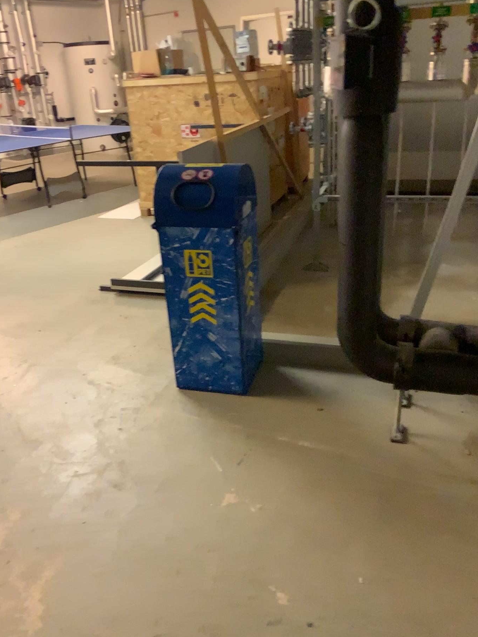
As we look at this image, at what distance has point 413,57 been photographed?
4.39m

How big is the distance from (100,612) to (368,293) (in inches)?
55.2

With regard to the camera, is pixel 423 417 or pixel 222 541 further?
pixel 423 417

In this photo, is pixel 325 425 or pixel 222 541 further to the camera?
pixel 325 425

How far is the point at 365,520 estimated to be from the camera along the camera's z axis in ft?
6.42

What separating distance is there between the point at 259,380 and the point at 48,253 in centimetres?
290

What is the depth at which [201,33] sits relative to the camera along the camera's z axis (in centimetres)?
385

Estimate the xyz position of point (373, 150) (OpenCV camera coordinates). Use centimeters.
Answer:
(46, -57, 188)

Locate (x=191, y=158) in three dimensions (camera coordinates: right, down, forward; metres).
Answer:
(-0.35, -1.17, 4.05)

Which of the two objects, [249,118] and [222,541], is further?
[249,118]

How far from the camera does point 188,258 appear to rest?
8.12 ft

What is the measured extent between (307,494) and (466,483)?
59 centimetres

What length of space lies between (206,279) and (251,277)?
0.32 meters

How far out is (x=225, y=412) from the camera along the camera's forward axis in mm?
2631

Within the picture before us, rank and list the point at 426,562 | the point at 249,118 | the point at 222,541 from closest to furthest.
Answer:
the point at 426,562 < the point at 222,541 < the point at 249,118

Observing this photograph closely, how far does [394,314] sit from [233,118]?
228 cm

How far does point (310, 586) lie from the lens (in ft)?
5.69

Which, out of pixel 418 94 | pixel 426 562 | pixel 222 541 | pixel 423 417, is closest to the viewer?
pixel 426 562

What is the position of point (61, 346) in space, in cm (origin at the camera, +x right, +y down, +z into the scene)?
(-105, 16, 333)

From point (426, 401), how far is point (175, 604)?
148cm

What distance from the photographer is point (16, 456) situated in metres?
2.38

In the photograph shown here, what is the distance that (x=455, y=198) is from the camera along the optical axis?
2714 mm

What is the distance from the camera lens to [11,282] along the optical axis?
435 cm
